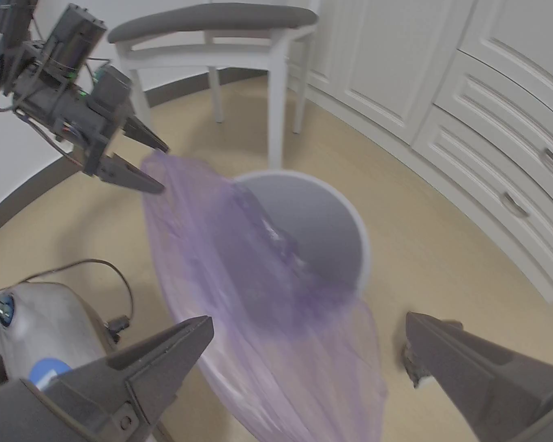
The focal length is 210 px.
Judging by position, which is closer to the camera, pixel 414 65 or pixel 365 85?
pixel 414 65

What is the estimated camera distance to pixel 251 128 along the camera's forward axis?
31.65 inches

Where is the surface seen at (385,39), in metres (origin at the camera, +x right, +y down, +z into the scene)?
(0.337, -0.595, 0.487)

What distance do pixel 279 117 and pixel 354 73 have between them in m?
0.556

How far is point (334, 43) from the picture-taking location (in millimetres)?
649

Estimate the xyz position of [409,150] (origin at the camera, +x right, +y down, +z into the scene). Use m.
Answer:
(0.485, -0.260, 0.656)

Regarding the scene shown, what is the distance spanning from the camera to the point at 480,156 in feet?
1.413

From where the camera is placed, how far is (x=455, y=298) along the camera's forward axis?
0.410 m

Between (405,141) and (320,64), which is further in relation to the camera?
(320,64)

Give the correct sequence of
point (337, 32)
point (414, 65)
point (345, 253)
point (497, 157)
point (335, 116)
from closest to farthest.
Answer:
1. point (345, 253)
2. point (497, 157)
3. point (414, 65)
4. point (337, 32)
5. point (335, 116)

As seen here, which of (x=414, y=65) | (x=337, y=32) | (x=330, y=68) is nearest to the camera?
(x=414, y=65)

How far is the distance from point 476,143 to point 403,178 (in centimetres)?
27.6

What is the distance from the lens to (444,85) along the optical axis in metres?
0.421

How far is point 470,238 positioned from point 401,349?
1.499 ft

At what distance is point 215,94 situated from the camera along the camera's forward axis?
0.731 m

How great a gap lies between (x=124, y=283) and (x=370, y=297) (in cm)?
58.4

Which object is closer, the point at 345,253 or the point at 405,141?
the point at 345,253

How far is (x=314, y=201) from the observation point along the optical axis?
1.056 ft

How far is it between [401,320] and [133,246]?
0.681m

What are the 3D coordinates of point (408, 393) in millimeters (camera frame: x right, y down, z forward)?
(257, 363, 304)

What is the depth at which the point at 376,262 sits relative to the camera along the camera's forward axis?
0.483 meters

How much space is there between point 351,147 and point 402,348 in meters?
0.684

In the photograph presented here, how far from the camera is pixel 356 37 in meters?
0.564
